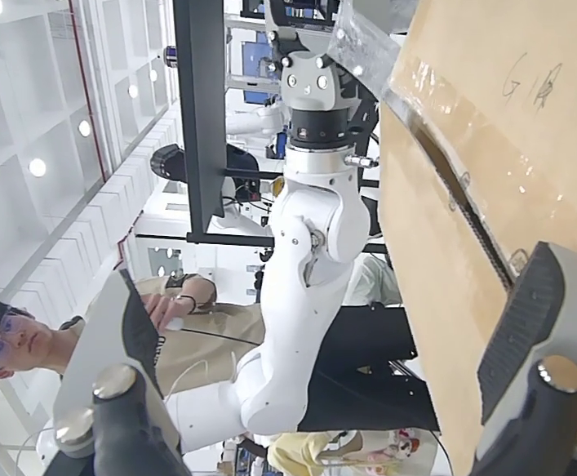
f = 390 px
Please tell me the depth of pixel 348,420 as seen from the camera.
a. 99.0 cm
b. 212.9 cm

a

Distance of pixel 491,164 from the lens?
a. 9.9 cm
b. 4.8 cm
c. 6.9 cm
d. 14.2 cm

d

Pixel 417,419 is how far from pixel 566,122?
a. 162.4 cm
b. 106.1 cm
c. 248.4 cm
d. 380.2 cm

b

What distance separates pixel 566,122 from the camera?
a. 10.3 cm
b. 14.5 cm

a

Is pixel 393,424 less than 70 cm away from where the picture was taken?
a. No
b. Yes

a

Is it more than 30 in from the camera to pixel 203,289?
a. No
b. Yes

b

